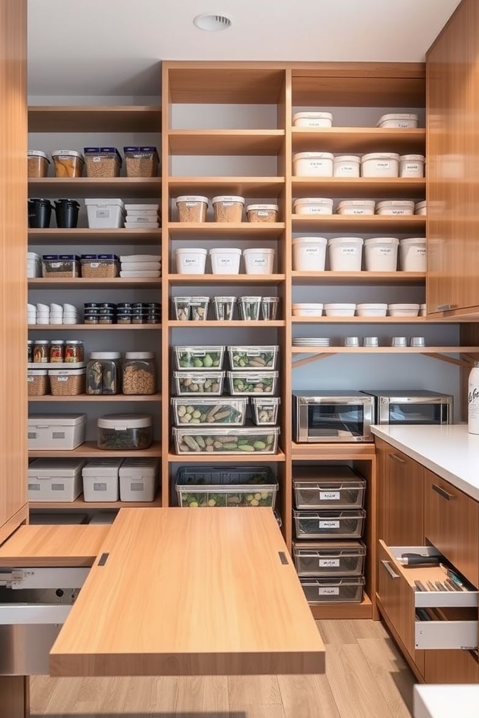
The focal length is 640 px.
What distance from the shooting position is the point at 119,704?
227cm

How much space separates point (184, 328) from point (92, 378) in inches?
21.8

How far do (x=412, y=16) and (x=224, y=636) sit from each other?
7.94 ft

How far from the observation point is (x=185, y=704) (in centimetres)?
227

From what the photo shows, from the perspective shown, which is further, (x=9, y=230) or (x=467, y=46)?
(x=467, y=46)

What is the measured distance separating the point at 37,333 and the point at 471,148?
2221 mm

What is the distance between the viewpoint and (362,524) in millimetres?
2994

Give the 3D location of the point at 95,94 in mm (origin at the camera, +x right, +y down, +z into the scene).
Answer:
(-737, -1358, 3271)

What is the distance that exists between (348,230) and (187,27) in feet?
4.18

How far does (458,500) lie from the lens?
77.5 inches

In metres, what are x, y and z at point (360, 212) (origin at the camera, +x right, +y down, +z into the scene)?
(0.57, -0.69, 3.04)

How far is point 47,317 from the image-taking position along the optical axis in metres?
3.02

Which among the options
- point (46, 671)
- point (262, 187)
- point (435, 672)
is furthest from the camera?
point (262, 187)

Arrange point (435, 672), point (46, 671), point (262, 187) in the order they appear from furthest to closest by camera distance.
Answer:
point (262, 187)
point (435, 672)
point (46, 671)

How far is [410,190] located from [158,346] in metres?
1.50

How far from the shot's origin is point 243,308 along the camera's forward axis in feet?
9.87

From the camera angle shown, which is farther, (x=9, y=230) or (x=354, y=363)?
(x=354, y=363)

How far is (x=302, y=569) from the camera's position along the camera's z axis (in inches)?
116

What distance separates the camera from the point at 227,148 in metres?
3.19

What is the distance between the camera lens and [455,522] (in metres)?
2.00

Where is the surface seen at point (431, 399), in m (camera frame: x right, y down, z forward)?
(0.91, 0.19, 3.02)

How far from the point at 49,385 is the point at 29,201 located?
90 centimetres

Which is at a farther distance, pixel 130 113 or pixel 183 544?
pixel 130 113
